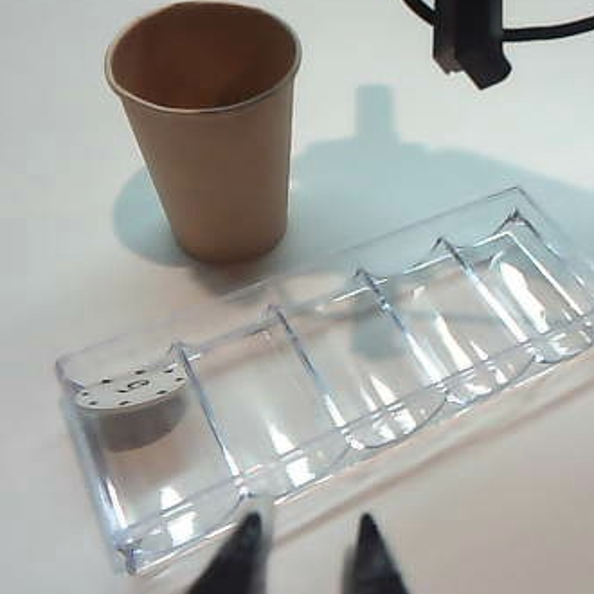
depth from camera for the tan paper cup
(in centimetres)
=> Somewhere near 35.5cm.
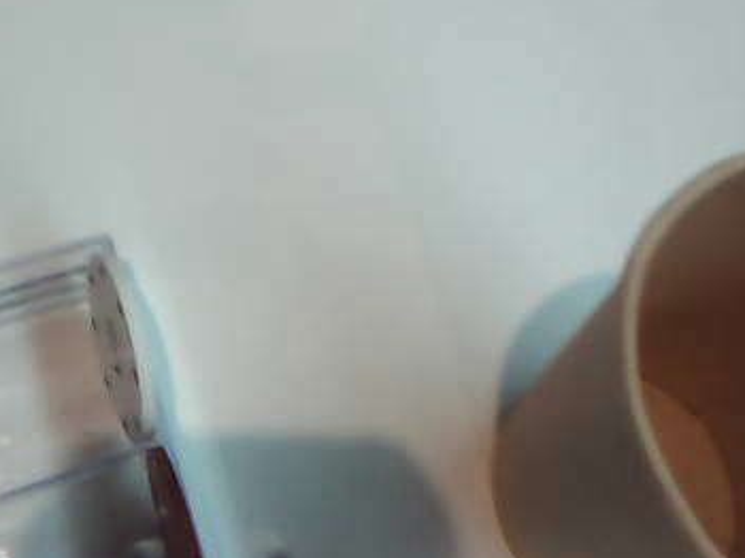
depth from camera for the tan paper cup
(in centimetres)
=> Somewhere near 21.1cm.
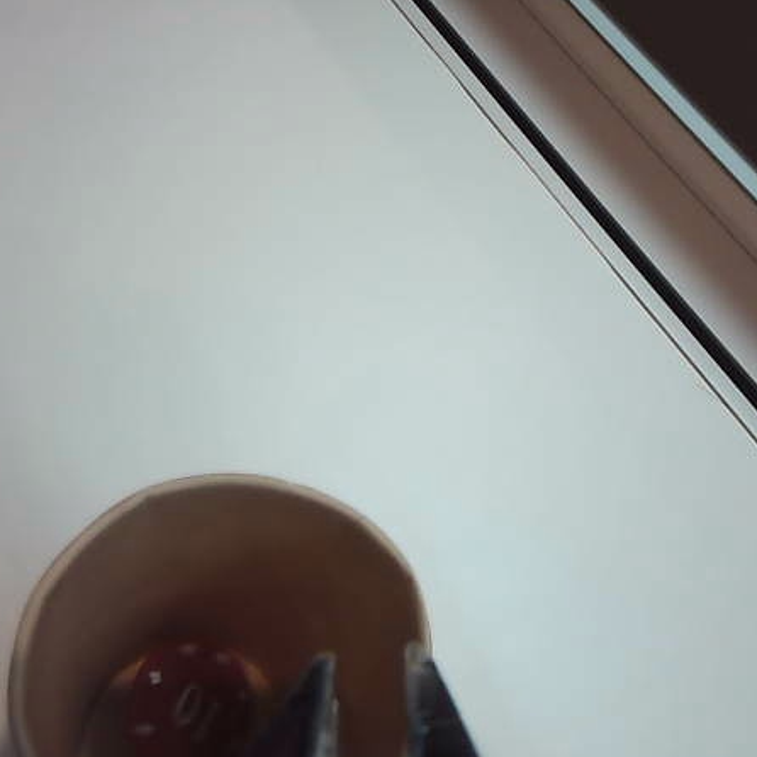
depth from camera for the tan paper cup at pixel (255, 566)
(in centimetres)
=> Somewhere near 18.3cm.
